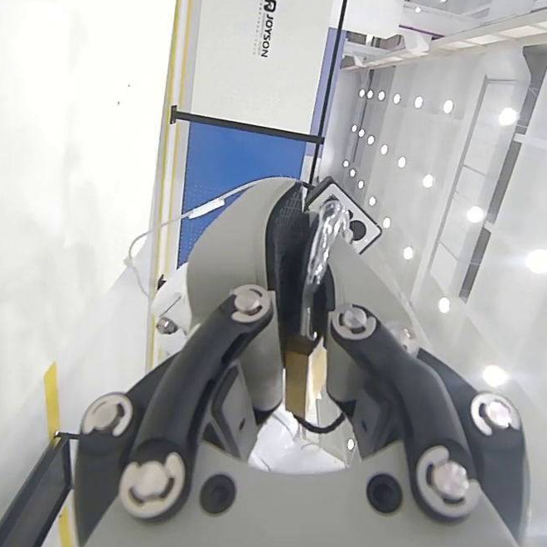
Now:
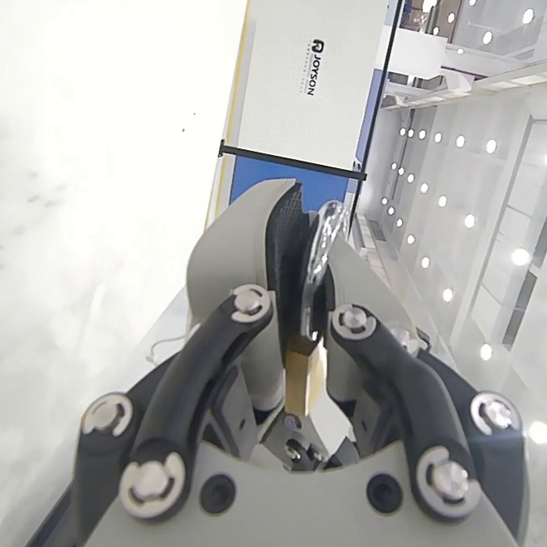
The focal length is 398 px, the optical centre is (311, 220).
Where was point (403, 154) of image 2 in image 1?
[362, 116]
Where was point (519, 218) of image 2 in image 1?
[474, 177]
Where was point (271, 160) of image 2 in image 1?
[226, 125]
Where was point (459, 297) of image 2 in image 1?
[419, 254]
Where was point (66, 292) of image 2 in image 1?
[5, 270]
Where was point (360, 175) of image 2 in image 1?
[317, 138]
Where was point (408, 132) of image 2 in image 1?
[367, 93]
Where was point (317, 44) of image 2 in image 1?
[268, 3]
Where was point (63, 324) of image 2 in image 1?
[5, 300]
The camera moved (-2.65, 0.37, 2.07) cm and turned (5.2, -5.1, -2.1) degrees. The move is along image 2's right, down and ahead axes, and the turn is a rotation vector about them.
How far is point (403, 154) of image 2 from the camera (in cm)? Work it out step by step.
Same point in image 1: (362, 116)
Lens distortion: small
Without the rotation = (362, 116) rotated by (-5.2, 5.1, 2.1) degrees = (400, 155)
Parallax in x = 400 − 403 = -3 px, too small to triangulate
Estimated depth ≈ 734.4 cm
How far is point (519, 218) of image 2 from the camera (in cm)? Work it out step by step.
Same point in image 1: (474, 177)
Lens distortion: small
Without the rotation = (474, 177) rotated by (-5.2, 5.1, 2.1) degrees = (517, 219)
Parallax in x = 517 − 519 = -2 px, too small to triangulate
Estimated depth ≈ 534.0 cm
